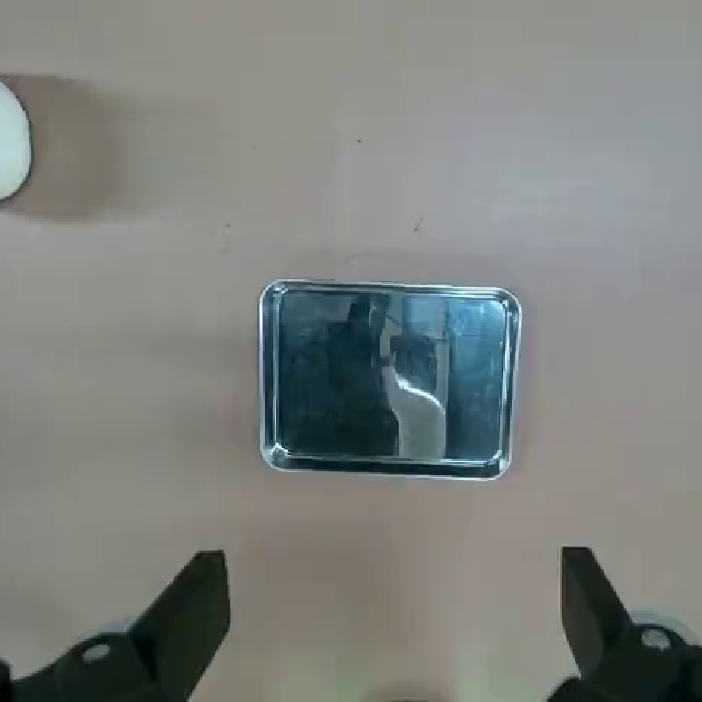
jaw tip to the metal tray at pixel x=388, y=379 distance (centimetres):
44
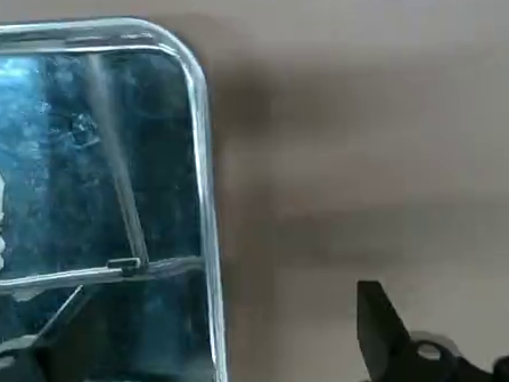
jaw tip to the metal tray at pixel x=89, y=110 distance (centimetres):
9
